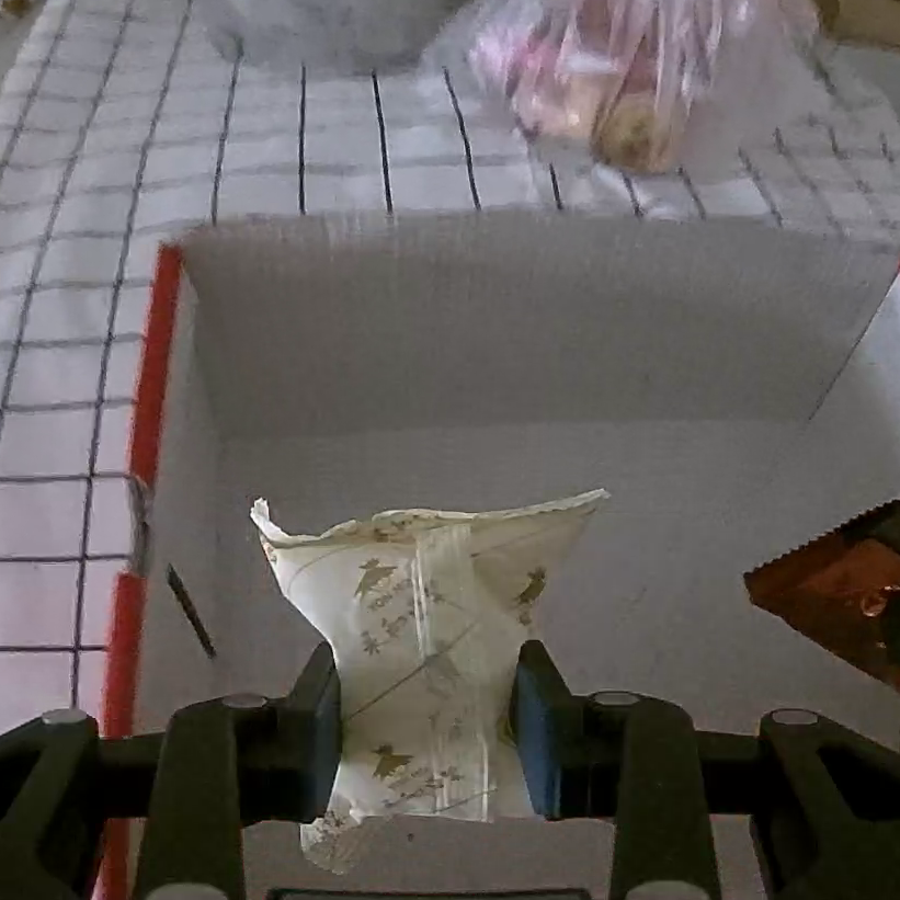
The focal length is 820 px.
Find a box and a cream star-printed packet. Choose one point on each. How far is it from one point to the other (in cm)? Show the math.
Box: at (744, 382), depth ≈ 33.3 cm
Cream star-printed packet: at (422, 604), depth ≈ 13.4 cm
Offset across the image ≈ 14.9 cm
Depth offset = 33.3 − 13.4 = 19.9 cm
Distance = √(offset across the image² + depth offset²) = √(14.9² + 19.9²) = 24.9 cm
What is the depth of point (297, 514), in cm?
31.7
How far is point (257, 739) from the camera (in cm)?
9.9
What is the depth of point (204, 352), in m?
0.287
